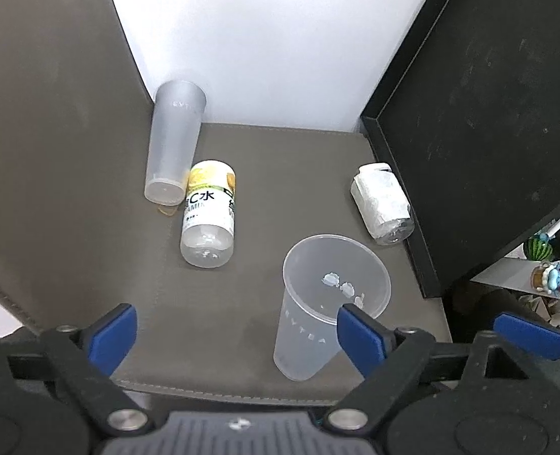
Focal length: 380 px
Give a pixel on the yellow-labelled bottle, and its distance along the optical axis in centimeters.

(x=209, y=214), 43.3 cm

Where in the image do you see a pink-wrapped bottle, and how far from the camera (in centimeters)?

not in frame

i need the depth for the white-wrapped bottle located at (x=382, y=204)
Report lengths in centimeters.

around 49.2 cm

